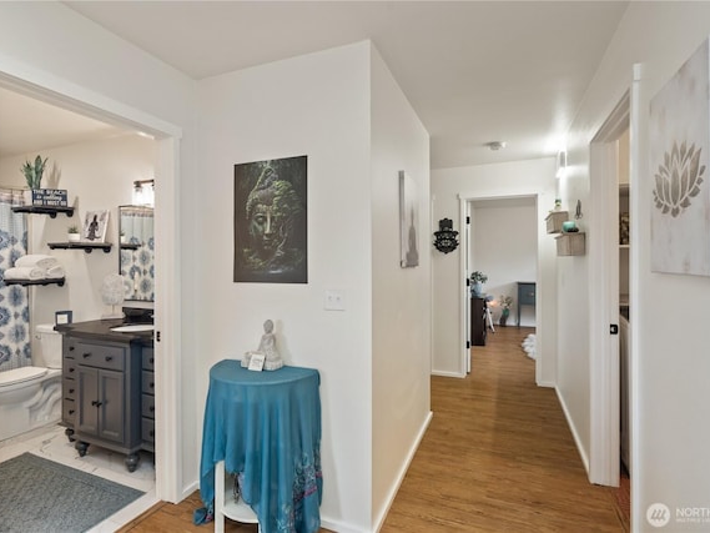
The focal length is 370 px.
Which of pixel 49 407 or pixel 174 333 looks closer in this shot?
pixel 174 333

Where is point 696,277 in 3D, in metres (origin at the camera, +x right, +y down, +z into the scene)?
(0.98, 0.03, 1.05)

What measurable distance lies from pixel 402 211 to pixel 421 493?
1718 millimetres

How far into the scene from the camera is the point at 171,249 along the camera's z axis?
7.04ft

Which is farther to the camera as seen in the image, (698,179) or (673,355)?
(673,355)

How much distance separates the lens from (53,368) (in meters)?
3.26

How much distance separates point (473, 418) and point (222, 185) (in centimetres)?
279

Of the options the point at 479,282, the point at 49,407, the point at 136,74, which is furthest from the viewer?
the point at 479,282

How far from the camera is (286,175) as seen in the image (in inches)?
79.2

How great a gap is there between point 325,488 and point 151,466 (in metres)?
1.34

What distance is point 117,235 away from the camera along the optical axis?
3222 millimetres

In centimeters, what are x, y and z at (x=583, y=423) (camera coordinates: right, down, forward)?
(162, 112, 261)

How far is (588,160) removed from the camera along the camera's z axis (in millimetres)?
2404

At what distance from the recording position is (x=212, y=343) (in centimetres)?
224

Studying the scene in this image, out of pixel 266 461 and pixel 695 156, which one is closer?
pixel 695 156

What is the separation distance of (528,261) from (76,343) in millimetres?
7489

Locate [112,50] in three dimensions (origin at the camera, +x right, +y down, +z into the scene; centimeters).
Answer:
(-117, -105, 182)

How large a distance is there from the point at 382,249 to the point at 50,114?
8.89 feet

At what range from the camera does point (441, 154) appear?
152 inches

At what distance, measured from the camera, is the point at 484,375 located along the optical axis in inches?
175

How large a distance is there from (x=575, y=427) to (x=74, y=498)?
340 cm

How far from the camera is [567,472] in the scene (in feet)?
7.90

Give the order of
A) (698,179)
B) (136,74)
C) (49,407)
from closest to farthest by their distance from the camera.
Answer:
(698,179) → (136,74) → (49,407)
